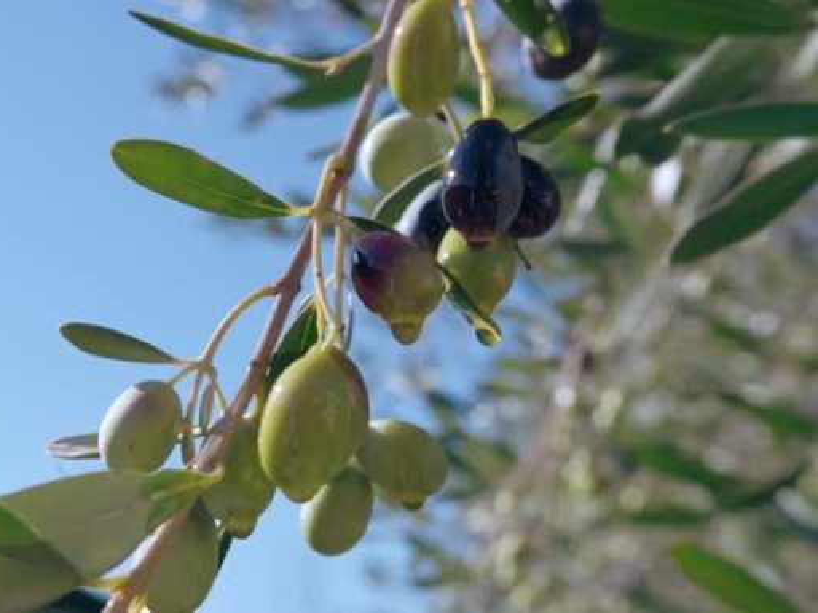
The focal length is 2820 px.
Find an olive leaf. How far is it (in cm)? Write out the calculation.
Position in the image: (220, 43)
Edge pixels: (129, 15), (324, 67)
Size in pixels = √((324 - 129)² + (67 - 15)²) = 202 px
True size ≈ 3.4 cm
Depth = focal length · true size / size in pixels = 2820 · 3.4 / 202 = 47.5 cm
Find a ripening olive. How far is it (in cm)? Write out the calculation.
Position in the image: (313, 422)
Edge pixels: (287, 495), (338, 348)
Size in pixels = √((338 - 287)² + (495 - 348)²) = 156 px
True size ≈ 2.2 cm
Depth = focal length · true size / size in pixels = 2820 · 2.2 / 156 = 39.8 cm
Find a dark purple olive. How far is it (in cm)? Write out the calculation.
Position in the image: (483, 182)
Edge pixels: (474, 248), (491, 118)
Size in pixels = √((491 - 474)² + (248 - 118)²) = 131 px
True size ≈ 2.0 cm
Depth = focal length · true size / size in pixels = 2820 · 2.0 / 131 = 43.1 cm
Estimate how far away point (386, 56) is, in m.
0.45
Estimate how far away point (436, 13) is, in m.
0.44
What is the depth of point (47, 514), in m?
0.38
